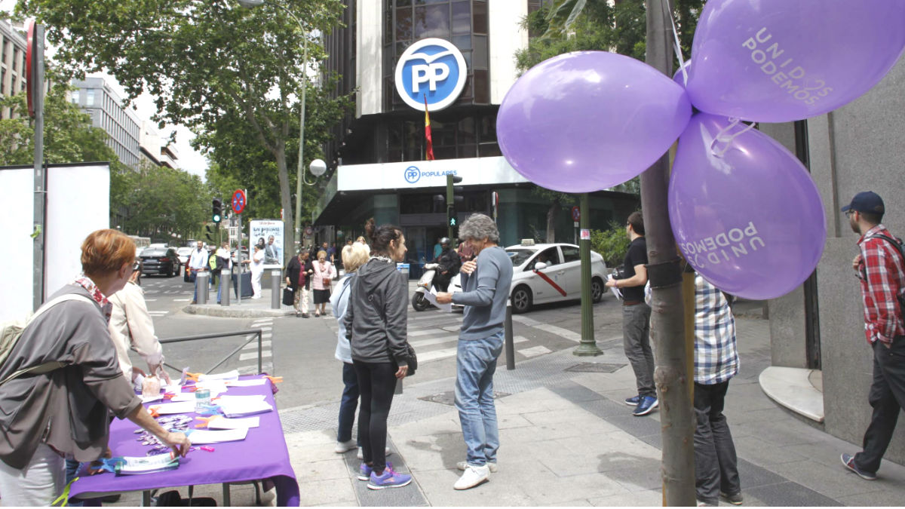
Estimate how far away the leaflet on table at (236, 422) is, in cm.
302.3
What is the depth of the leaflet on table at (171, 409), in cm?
330.1
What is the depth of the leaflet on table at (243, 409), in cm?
327.3
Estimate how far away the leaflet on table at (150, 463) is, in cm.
241.2
